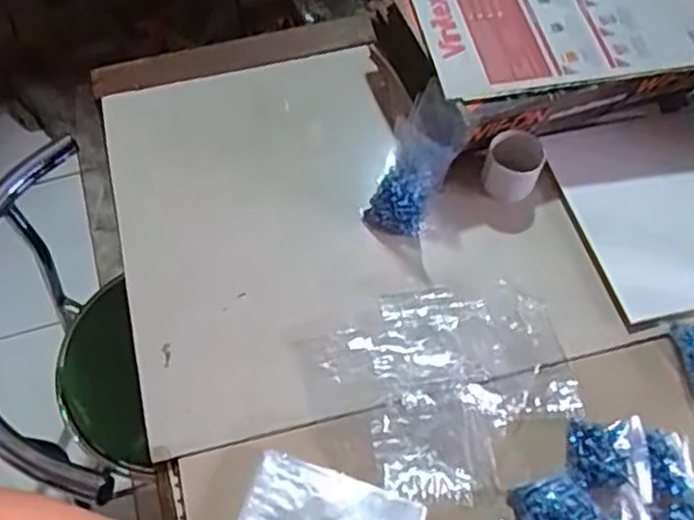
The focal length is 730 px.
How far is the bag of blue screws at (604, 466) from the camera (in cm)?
65.5
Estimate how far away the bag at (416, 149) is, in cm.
78.3
